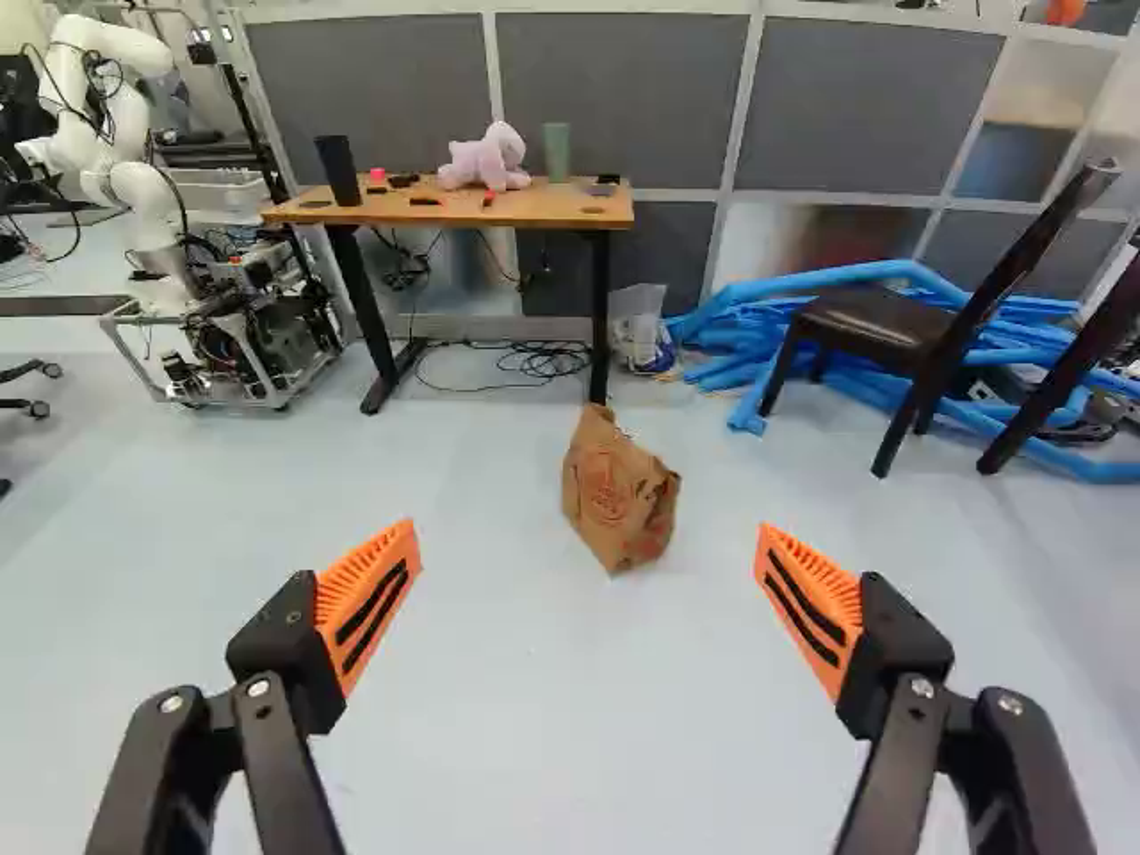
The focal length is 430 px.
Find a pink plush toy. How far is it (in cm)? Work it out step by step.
Location: (487, 155)
Edges: (449, 154), (524, 154)
Span in the image = 524 - 449 = 75 px
Actual span ~ 23.9 cm
Depth = focal length * actual span / span in the image = 430 * 23.9 / 75 = 137.0 cm
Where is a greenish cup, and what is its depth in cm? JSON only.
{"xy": [560, 152], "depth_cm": 141.0}
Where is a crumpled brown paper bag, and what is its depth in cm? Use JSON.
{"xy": [618, 490], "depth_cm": 108.5}
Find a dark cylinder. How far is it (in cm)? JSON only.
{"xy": [335, 170], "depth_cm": 118.8}
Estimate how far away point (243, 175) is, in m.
1.47
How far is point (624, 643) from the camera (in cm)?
99.2
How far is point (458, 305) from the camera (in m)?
1.98
